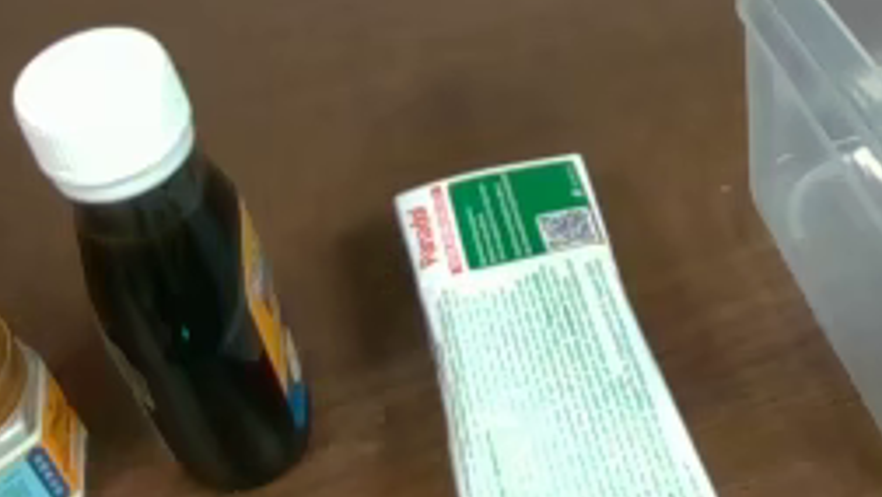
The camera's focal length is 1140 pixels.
1. How about the bottle at [197, 334], does it exceed 60 millimeters across? Answer in JSON.
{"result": false}
2. What is the distance between the camera and the bottle at [197, 334], in millimeters? Answer in JSON.
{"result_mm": 236}
